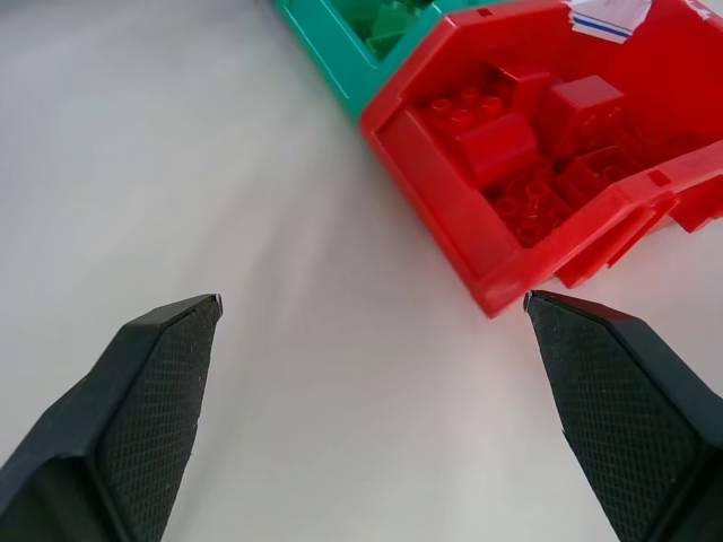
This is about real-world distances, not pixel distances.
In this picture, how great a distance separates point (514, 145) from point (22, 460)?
204 mm

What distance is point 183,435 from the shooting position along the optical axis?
7.9 centimetres

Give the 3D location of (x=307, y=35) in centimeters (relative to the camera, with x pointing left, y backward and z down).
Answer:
(2.8, -26.5, -13.9)

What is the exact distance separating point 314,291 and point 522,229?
9.7 cm

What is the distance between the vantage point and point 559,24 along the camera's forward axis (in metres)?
0.23

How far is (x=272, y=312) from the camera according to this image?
203 mm

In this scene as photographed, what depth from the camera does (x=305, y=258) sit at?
221 mm

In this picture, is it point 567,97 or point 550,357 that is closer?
point 550,357

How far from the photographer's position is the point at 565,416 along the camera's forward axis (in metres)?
0.09

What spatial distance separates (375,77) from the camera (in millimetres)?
227

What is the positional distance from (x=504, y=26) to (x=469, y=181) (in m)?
0.08

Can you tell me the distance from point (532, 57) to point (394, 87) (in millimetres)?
79

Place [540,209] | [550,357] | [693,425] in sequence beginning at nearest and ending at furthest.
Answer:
[693,425], [550,357], [540,209]

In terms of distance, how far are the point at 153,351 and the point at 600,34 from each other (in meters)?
0.28

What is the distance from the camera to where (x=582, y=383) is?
0.260 ft

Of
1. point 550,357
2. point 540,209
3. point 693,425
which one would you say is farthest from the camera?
point 540,209

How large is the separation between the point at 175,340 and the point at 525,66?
0.21m

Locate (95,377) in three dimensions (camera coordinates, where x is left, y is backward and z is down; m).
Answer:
(0.037, -0.063, 0.015)

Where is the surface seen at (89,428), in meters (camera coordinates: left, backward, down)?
(0.033, -0.055, 0.020)

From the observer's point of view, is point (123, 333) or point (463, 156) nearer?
point (123, 333)

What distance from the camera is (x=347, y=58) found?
244mm

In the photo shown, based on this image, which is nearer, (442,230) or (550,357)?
(550,357)

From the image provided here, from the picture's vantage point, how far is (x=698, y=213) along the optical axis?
20.5 cm
